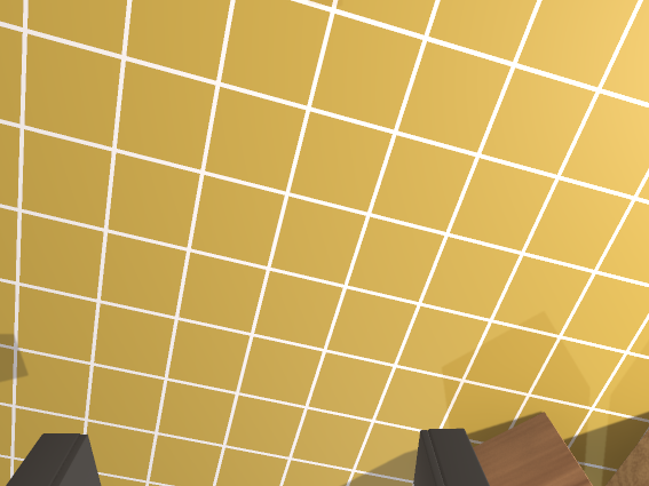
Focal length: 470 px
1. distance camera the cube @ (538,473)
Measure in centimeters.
Roughly 21.7 centimeters.
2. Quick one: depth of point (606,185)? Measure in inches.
Roughly 7.8 inches.
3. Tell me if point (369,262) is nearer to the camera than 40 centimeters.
Yes.
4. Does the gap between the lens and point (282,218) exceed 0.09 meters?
Yes.
